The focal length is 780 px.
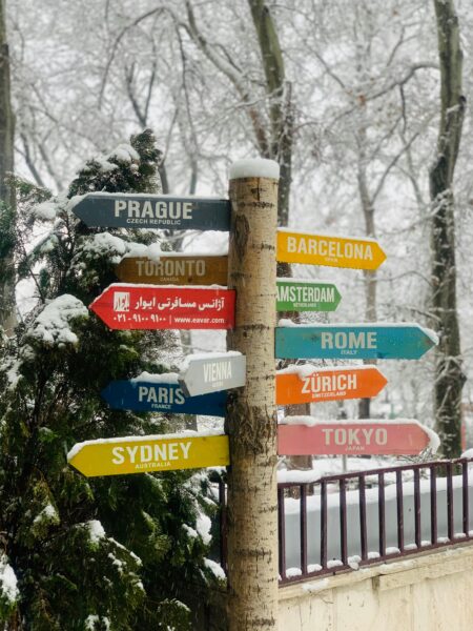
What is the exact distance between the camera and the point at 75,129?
1664 cm

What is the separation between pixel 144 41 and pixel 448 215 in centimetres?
779

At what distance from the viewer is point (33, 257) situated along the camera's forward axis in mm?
4090

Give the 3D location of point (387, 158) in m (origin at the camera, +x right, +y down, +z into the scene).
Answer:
(3.24, -3.38, 16.78)

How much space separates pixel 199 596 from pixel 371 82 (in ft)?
33.7

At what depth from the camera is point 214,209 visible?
308 centimetres

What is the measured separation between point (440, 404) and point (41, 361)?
7.89m

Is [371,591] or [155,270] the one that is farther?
[371,591]

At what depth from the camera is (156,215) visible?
3.09 meters

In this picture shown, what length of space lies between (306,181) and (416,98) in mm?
2400

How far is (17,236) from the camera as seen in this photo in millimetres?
4176

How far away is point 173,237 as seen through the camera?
1398cm

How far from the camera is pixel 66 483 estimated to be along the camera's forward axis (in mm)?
3738

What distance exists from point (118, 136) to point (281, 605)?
44.2ft

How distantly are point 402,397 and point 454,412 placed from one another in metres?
10.3

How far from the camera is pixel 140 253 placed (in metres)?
3.33

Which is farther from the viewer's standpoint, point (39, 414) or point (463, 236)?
point (463, 236)

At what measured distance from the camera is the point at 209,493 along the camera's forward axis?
476 cm

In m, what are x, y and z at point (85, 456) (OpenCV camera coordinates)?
(-0.56, 0.52, 2.88)

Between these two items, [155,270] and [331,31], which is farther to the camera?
[331,31]

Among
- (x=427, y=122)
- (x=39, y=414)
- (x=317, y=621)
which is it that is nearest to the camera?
(x=39, y=414)

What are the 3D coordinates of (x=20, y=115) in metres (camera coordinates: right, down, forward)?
(-4.58, -4.25, 16.56)

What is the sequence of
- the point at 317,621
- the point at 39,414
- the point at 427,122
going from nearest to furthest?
the point at 39,414 → the point at 317,621 → the point at 427,122
